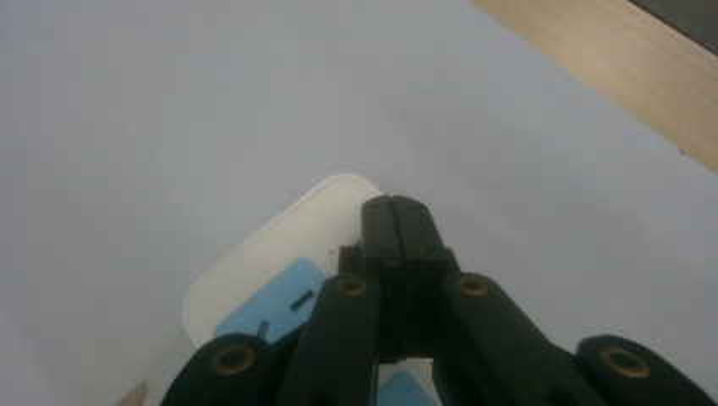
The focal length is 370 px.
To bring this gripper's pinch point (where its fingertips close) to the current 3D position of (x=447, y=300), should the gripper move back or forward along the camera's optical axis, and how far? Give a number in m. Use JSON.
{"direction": "back", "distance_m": 0.044}

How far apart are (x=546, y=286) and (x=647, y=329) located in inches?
1.59

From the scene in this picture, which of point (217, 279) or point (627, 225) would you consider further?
point (627, 225)

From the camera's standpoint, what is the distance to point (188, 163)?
6.02 inches

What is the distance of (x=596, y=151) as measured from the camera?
0.545 ft

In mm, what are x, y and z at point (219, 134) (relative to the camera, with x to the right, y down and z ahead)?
(-60, -29, 158)

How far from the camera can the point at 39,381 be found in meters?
0.123

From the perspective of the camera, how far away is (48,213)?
0.143m

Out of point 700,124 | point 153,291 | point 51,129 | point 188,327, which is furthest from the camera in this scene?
point 700,124

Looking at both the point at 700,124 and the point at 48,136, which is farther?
the point at 700,124

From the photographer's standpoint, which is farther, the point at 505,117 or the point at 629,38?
the point at 629,38

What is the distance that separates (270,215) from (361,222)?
0.048 m

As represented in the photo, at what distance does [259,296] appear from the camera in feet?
0.353

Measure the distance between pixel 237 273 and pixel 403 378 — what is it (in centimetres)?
5.7

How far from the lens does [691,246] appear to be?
152 mm

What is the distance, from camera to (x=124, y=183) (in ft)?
0.487

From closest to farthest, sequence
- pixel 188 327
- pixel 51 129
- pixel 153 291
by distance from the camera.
pixel 188 327, pixel 153 291, pixel 51 129

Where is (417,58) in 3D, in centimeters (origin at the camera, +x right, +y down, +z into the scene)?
(2.9, -7.0, 17.9)

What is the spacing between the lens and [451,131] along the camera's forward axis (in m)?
0.165

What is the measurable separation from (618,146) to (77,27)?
259mm

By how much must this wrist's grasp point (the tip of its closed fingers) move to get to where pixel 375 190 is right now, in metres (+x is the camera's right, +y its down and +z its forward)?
(-0.004, -0.010, 0.002)

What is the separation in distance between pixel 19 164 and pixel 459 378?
0.600ft

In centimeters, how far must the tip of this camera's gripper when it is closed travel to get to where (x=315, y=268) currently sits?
2.5

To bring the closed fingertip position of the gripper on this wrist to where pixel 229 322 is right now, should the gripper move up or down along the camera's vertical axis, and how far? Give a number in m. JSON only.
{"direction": "down", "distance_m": 0.028}

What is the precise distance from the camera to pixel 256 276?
11.0 cm

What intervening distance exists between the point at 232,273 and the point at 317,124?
0.079 meters

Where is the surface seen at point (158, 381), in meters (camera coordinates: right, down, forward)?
(-0.068, 0.061, 0.125)
